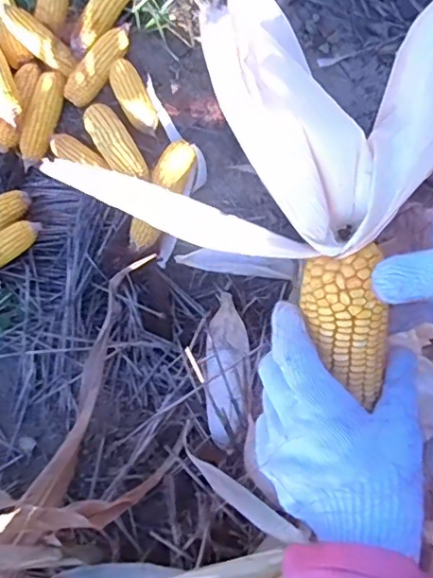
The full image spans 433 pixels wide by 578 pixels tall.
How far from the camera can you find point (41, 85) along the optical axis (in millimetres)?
956

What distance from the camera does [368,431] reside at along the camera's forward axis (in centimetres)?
29.4

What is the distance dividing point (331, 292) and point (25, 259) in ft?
2.37

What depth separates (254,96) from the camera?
30.8cm

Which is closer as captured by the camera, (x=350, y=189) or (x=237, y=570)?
(x=350, y=189)

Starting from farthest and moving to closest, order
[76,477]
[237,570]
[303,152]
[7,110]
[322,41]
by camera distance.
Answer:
[322,41], [7,110], [76,477], [237,570], [303,152]

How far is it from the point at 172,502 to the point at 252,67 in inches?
21.24

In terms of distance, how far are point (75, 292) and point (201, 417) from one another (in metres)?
0.28

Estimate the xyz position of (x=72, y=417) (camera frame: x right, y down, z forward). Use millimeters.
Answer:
(-210, 188, 803)

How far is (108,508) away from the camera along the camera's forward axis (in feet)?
2.13

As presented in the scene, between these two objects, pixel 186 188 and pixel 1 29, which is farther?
pixel 1 29

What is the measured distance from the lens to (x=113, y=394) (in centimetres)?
80.2

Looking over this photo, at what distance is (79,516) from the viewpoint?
1.972ft

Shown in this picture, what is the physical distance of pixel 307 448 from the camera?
303 millimetres

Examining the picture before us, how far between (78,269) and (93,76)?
34.6 cm

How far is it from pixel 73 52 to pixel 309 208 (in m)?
0.81

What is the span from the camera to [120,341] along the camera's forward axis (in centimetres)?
82.5

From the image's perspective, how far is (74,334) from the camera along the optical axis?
2.713ft

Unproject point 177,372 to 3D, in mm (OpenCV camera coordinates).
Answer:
(-56, 121, 791)

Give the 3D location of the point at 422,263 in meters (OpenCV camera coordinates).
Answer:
(0.110, -0.014, 0.285)

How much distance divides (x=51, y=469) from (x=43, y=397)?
0.469 feet

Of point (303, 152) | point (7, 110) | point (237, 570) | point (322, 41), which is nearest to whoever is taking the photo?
point (303, 152)

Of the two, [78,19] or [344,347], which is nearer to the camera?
[344,347]
